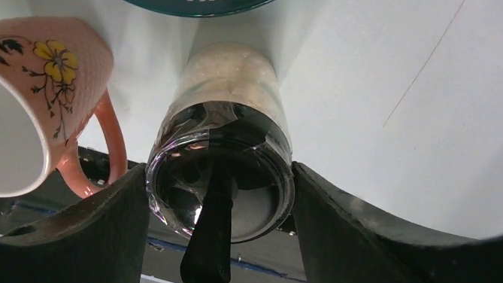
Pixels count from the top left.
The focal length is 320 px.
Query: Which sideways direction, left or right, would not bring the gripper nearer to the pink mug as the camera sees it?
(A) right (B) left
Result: (A)
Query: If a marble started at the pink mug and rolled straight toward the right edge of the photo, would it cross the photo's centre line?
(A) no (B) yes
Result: (B)
